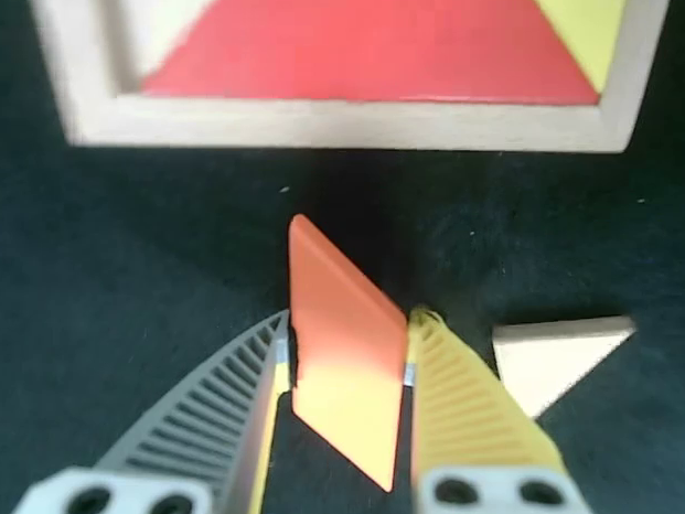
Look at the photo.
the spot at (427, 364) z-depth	0.113 m
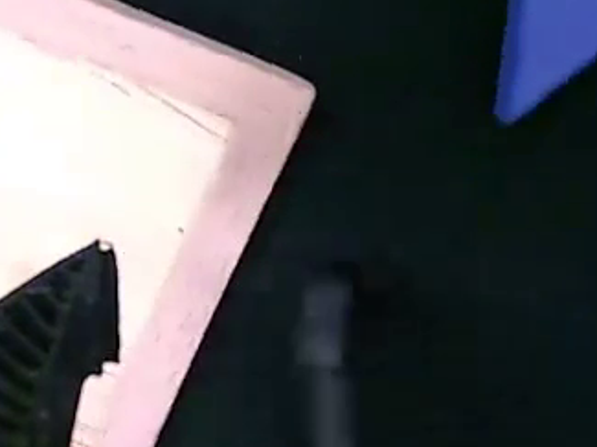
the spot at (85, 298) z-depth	0.113 m
